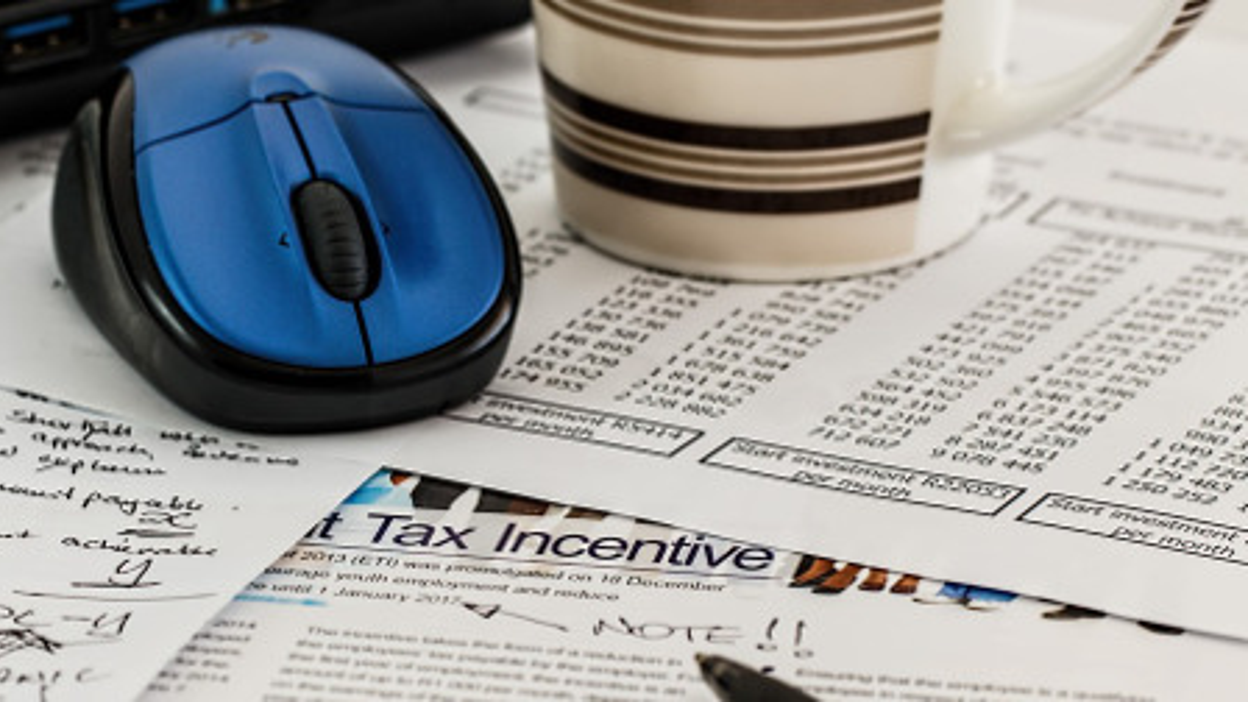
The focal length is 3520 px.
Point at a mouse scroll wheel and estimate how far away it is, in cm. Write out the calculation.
Pixel: (335, 240)
Endpoints: (313, 182), (360, 299)
Apparent size = √((360 - 313)² + (299 - 182)²) = 126 px
Physical size ≈ 1.8 cm
Distance from the camera = focal length · physical size / apparent size = 3520 · 1.8 / 126 = 50.3 cm
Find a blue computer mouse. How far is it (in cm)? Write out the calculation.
Pixel: (282, 235)
Endpoints: (76, 129), (505, 341)
Apparent size = √((505 - 76)² + (341 - 129)²) = 479 px
Physical size ≈ 6.9 cm
Distance from the camera = focal length · physical size / apparent size = 3520 · 6.9 / 479 = 50.7 cm
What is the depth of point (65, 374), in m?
0.53
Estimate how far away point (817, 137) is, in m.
0.53
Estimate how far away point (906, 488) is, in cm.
48.8
